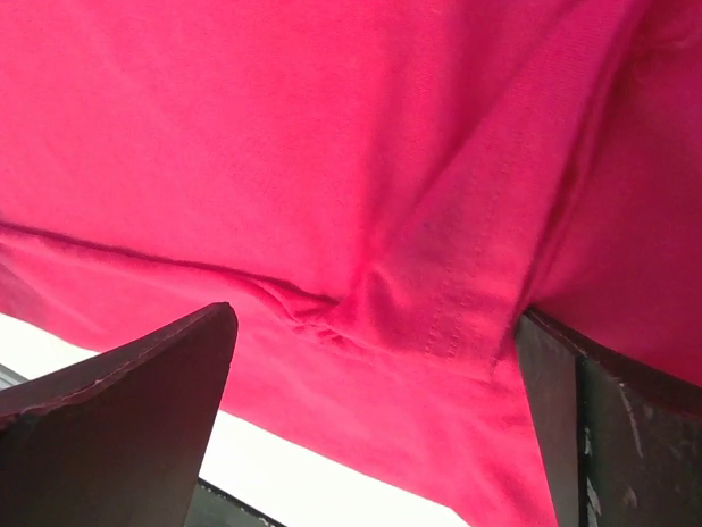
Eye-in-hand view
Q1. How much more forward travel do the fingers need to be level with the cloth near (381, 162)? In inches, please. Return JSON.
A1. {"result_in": 1.3}

